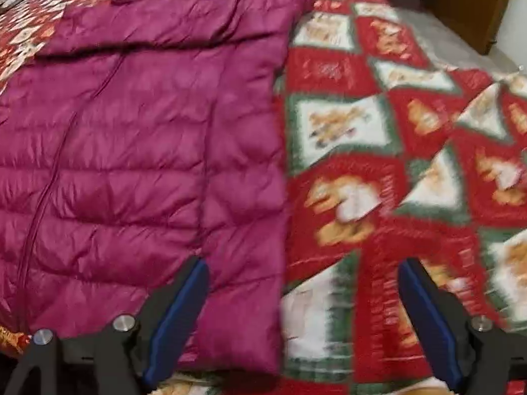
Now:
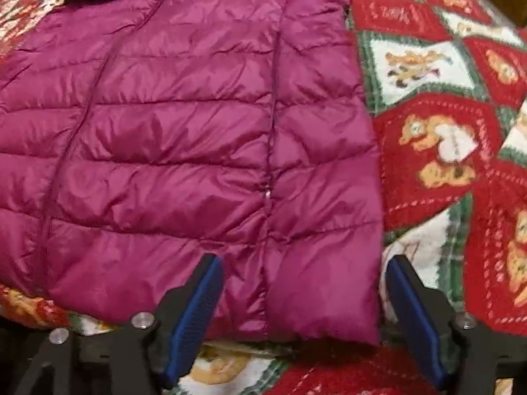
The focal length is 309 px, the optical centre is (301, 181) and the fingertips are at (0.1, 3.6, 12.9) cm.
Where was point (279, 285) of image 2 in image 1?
[205, 326]
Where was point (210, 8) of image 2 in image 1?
[159, 75]
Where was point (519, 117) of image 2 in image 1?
[430, 168]
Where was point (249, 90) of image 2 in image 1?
[184, 160]
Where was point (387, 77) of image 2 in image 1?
[308, 139]
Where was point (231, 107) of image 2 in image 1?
[170, 175]
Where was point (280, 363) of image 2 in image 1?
[215, 389]
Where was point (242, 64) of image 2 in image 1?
[180, 134]
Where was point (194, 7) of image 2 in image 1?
[146, 73]
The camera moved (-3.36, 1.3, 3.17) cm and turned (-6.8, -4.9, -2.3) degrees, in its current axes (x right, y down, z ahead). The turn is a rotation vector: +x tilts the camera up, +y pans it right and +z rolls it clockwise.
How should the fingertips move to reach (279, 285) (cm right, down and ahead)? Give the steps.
Same point in image 1: (205, 326)
Lens distortion: too large to triangulate
Depth ≈ 13.5 cm
Right of the camera ≈ -1.0 cm
Down from the camera ≈ 4.8 cm
Offset = (right, down, depth) - fingertips = (-1.0, 4.8, 13.5) - (0.1, 3.6, 12.9) = (-1.1, 1.2, 0.6) cm
Is that point where the fingertips would close? maybe
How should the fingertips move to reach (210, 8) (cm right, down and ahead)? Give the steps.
Same point in image 1: (159, 75)
Lens distortion: too large to triangulate
Depth ≈ 24.3 cm
Right of the camera ≈ -8.3 cm
Down from the camera ≈ -15.8 cm
Offset = (right, down, depth) - fingertips = (-8.3, -15.8, 24.3) - (0.1, 3.6, 12.9) = (-8.4, -19.4, 11.4) cm
Is that point where the fingertips would close? no
